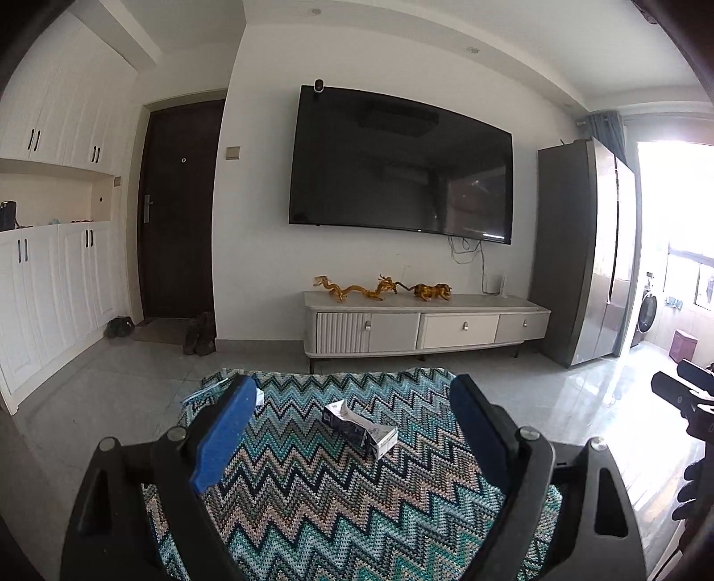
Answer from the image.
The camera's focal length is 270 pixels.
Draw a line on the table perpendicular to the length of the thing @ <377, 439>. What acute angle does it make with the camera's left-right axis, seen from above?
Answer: 51°
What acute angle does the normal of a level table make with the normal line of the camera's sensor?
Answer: 77°
